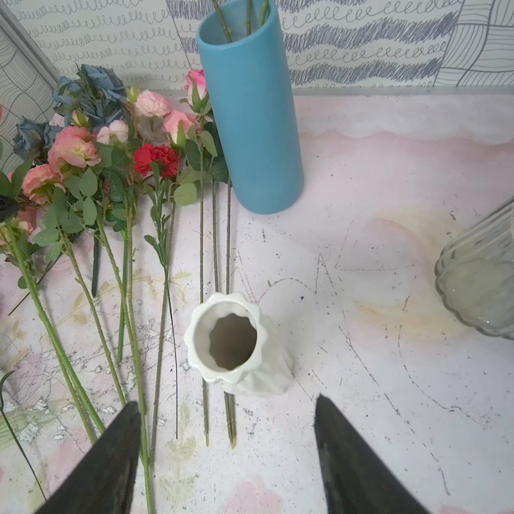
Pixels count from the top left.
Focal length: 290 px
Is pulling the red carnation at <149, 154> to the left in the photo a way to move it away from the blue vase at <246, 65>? yes
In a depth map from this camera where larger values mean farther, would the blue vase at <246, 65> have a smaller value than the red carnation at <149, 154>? yes
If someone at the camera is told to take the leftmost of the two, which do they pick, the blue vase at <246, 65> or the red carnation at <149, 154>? the red carnation
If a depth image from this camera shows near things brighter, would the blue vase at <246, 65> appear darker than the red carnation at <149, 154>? no
